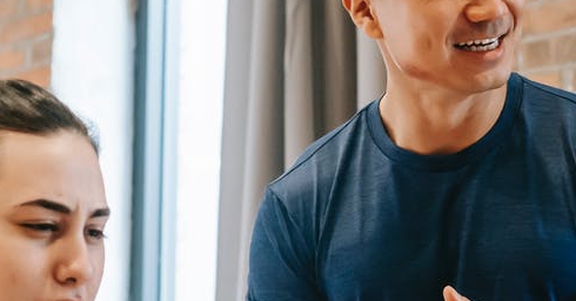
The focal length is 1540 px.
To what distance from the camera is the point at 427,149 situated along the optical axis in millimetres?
1761

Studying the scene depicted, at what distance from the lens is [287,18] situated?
138 inches

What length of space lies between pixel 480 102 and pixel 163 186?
2.39 meters

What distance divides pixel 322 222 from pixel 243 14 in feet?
6.36

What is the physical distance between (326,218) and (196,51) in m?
2.32

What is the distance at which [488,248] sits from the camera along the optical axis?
1690mm

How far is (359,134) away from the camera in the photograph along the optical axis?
1845 mm

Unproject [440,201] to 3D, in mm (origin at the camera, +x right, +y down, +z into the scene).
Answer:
(171, 58, 1736)

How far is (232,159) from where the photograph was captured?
3608 millimetres

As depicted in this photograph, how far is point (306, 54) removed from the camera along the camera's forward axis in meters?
3.46

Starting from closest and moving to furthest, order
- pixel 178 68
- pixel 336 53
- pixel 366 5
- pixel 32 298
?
pixel 32 298, pixel 366 5, pixel 336 53, pixel 178 68

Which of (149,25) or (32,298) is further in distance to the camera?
(149,25)

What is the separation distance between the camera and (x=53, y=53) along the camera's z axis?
3952 millimetres

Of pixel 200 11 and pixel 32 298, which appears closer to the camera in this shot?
pixel 32 298

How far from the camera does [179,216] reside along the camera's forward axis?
3.99m

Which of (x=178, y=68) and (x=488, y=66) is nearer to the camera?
(x=488, y=66)

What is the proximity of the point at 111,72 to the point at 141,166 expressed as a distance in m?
0.26

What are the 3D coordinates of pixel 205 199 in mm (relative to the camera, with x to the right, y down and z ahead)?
(-212, 125, 3941)

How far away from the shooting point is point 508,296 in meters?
1.67

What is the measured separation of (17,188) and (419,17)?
486 millimetres

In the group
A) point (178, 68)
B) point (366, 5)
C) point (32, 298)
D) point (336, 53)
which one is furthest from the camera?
point (178, 68)

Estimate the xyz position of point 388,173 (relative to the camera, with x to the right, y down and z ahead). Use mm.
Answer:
(115, 26, 1771)

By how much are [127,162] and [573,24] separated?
1451mm
